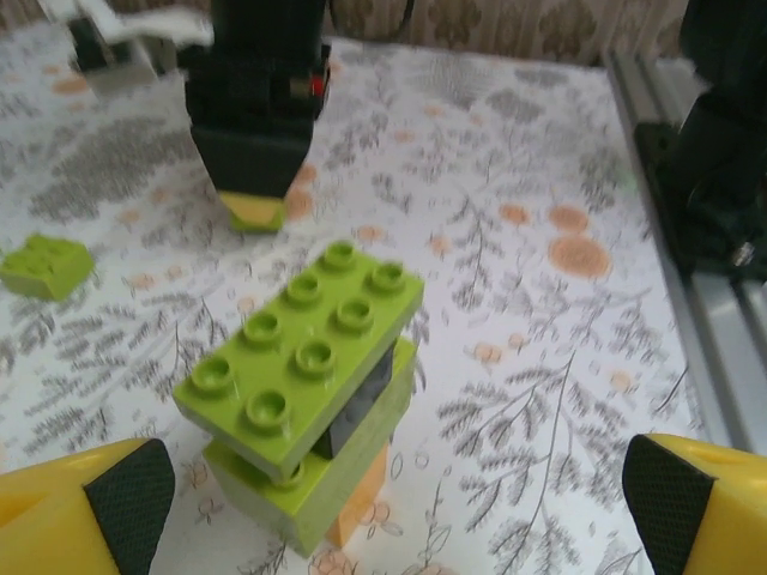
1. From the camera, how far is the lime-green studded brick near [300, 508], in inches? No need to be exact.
~5 in
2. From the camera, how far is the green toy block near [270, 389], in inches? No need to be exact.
~4 in
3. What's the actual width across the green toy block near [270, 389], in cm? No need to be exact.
~3 cm
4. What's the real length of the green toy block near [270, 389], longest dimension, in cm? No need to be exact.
~6 cm
